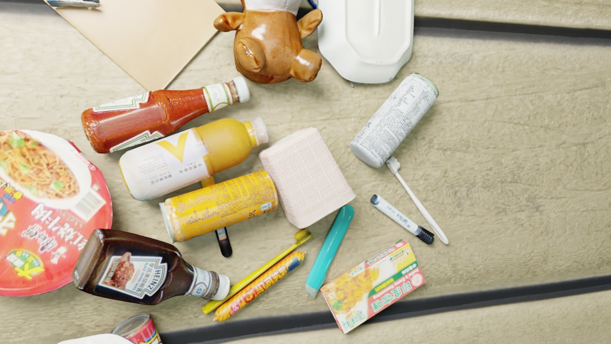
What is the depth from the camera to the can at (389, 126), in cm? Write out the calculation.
Opposite edges: (428, 79), (361, 160)
Physical span across the line of sight ≈ 15.7 cm
Span in the image = √((428 - 361)² + (160 - 79)²) = 105 px
Focal length ≈ 440 px
Depth = focal length · physical span / span in the image = 440 · 15.7 / 105 = 65.8 cm
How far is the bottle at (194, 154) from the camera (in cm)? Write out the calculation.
Opposite edges: (123, 181), (266, 127)
Physical span across the line of sight ≈ 19.8 cm
Span in the image = √((266 - 123)² + (181 - 127)²) = 153 px
Depth = focal length · physical span / span in the image = 440 · 19.8 / 153 = 56.9 cm
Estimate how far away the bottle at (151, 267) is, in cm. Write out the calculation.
Opposite edges: (78, 258), (229, 289)
Physical span across the line of sight ≈ 19.6 cm
Span in the image = √((229 - 78)² + (289 - 258)²) = 154 px
Depth = focal length · physical span / span in the image = 440 · 19.6 / 154 = 56.0 cm
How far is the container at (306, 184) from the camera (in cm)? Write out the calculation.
Opposite edges: (281, 139), (326, 216)
Physical span across the line of sight ≈ 12.3 cm
Span in the image = √((326 - 281)² + (216 - 139)²) = 89 px
Depth = focal length · physical span / span in the image = 440 · 12.3 / 89 = 60.8 cm
